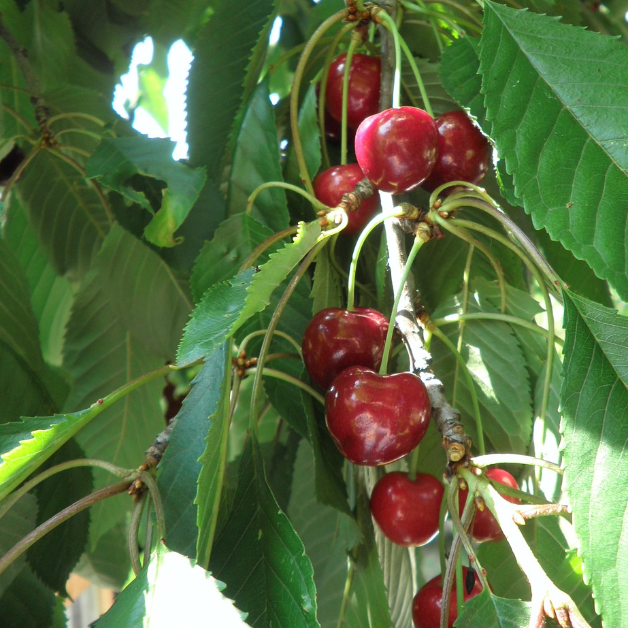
**How much jaw opening does the red cherry at (376, 414) require?**
0.02 m

**Which sits closer to the camera, the leaf at (192, 455) or the cherry stem at (297, 90), in this frame?**
The leaf

**The green leaf at (213, 460) — depth?**
0.23 m

